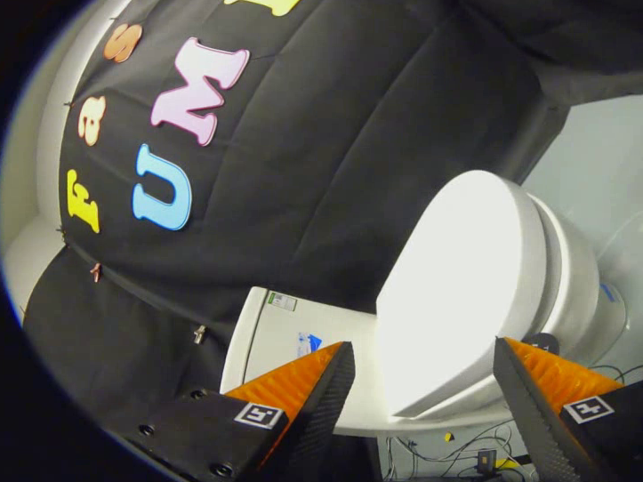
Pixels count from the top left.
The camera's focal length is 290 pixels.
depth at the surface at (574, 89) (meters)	0.57
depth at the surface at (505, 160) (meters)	0.80
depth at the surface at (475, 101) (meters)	0.71
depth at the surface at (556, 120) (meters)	0.69
